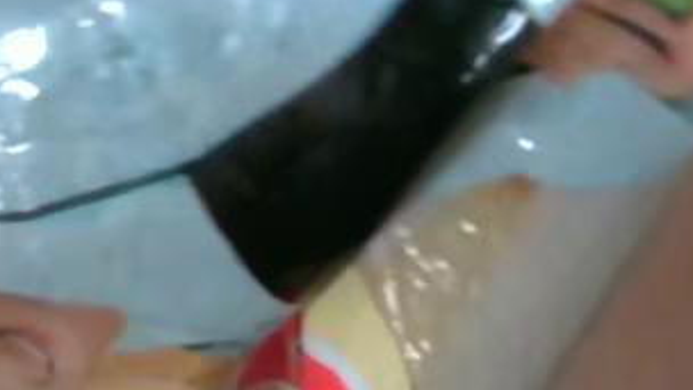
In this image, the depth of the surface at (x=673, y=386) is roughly 8.1 in.
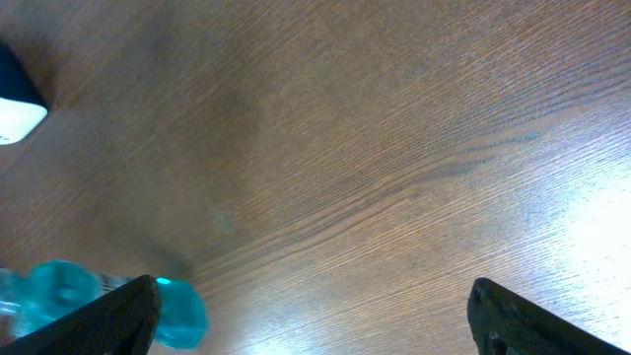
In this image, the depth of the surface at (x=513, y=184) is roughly 9.7 in.
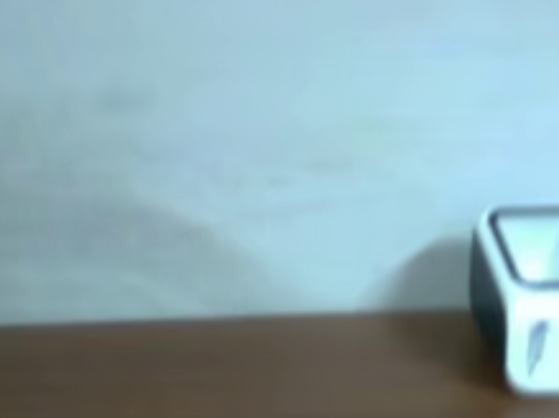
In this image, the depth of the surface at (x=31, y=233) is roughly 24.5 in.
